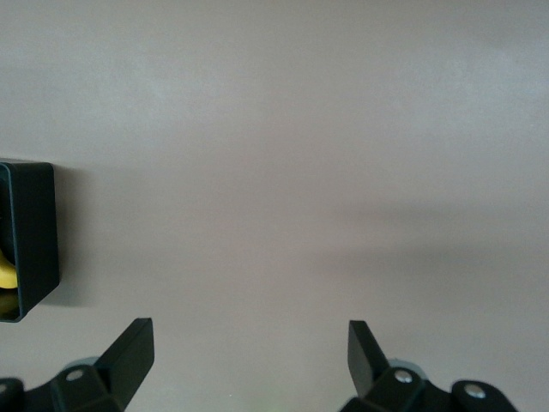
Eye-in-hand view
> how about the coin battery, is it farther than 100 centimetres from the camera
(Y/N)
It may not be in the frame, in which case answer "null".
null
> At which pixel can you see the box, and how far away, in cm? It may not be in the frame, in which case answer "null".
x=29, y=240, 49 centimetres
